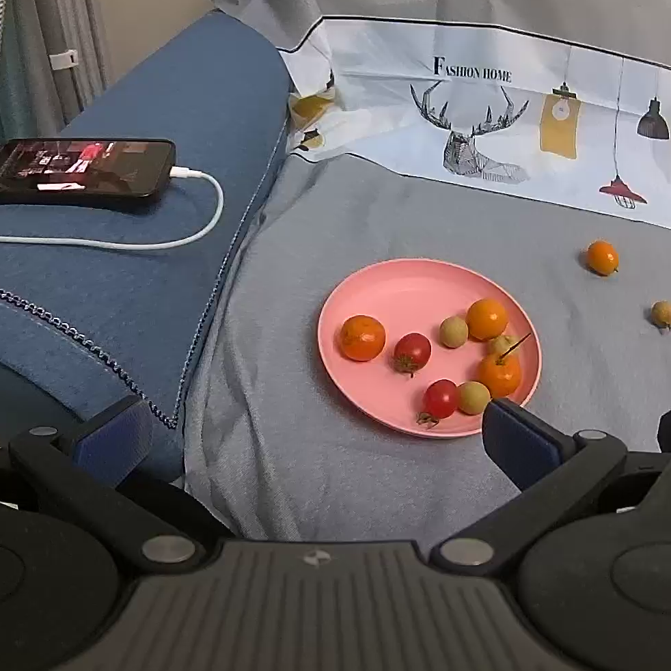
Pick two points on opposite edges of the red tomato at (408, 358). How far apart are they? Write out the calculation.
Actual size ≈ 3.6 cm
Edge pixels: (402, 372), (421, 334)
Size in the image = √((421 - 402)² + (372 - 334)²) = 42 px
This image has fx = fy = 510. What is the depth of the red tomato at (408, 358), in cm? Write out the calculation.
Distance = focal length · actual size / size in the image = 510 · 3.6 / 42 = 43.7 cm
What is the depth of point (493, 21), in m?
0.665
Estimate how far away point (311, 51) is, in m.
0.668
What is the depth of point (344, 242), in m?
0.550
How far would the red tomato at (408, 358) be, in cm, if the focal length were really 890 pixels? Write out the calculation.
Distance = focal length · actual size / size in the image = 890 · 3.6 / 42 = 76.3 cm
